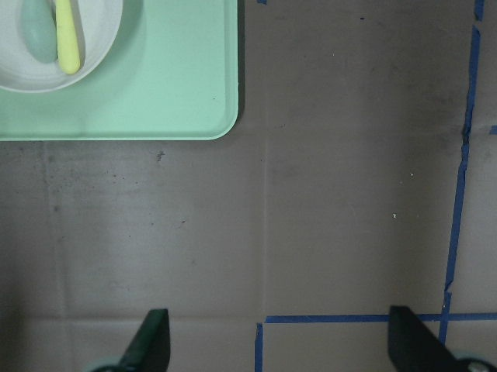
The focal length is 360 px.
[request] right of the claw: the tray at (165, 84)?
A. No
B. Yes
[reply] A
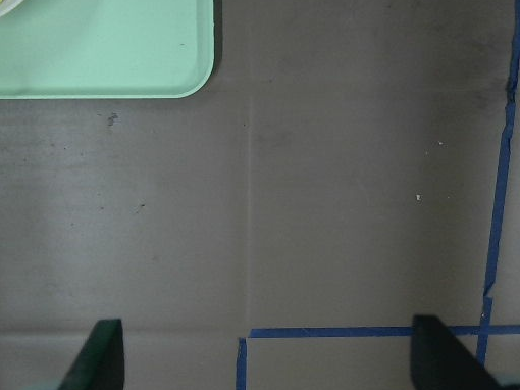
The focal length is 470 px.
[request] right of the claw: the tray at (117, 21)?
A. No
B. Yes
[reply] A
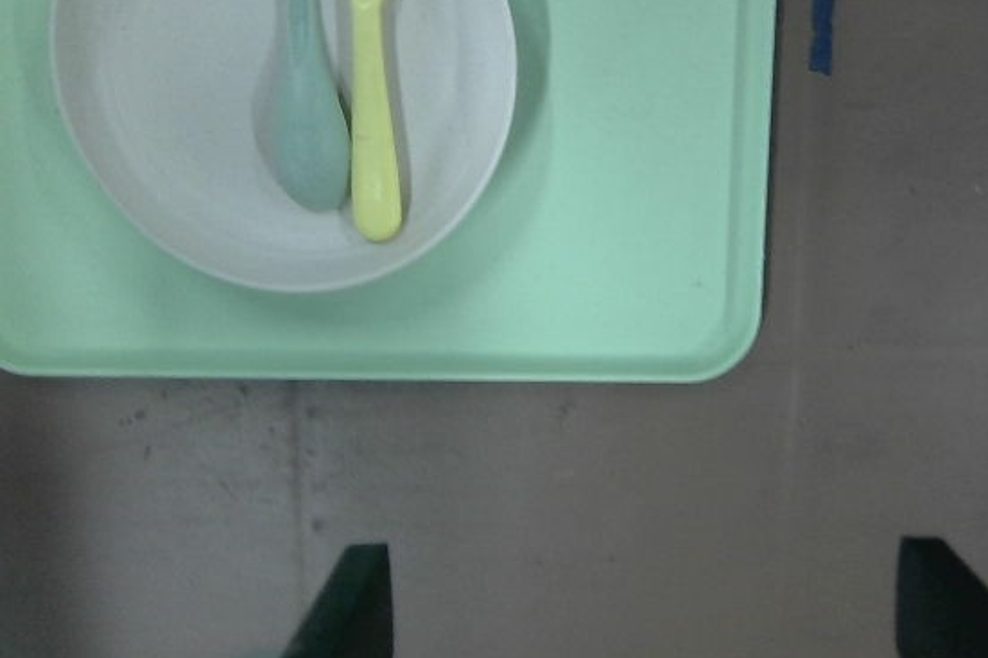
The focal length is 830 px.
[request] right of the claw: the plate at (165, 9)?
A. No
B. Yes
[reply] A
